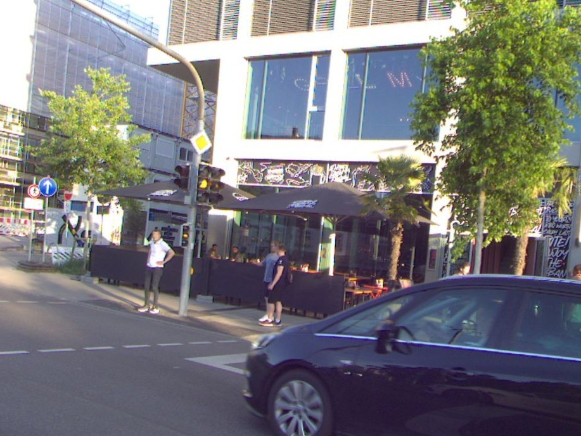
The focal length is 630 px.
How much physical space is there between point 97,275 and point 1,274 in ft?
10.8

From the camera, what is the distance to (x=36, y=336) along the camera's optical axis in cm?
948

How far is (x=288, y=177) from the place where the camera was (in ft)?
74.7

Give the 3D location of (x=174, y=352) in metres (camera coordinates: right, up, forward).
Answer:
(-1.73, -1.96, 9.40)

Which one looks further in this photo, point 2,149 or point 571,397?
point 2,149

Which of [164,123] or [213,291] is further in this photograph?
[164,123]

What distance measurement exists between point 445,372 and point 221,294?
1242cm

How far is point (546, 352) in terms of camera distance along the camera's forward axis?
417 centimetres

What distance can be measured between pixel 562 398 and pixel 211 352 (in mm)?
6805

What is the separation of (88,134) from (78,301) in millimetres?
9200

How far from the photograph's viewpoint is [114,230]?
33.0m

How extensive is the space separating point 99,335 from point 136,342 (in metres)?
0.65

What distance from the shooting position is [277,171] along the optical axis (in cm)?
2305

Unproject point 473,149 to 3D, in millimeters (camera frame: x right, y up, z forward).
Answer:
(3295, 1167, 11165)

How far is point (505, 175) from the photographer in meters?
9.86

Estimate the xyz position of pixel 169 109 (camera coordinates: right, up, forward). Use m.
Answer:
(-12.53, 10.81, 67.23)

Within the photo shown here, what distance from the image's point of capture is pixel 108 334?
1055cm

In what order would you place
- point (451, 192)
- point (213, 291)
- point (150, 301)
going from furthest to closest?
point (213, 291)
point (150, 301)
point (451, 192)

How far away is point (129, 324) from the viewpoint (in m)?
12.4

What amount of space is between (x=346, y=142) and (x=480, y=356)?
57.7ft

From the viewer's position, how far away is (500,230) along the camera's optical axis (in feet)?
36.0

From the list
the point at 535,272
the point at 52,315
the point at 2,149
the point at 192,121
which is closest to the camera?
the point at 52,315

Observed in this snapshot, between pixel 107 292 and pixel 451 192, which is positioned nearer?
pixel 451 192
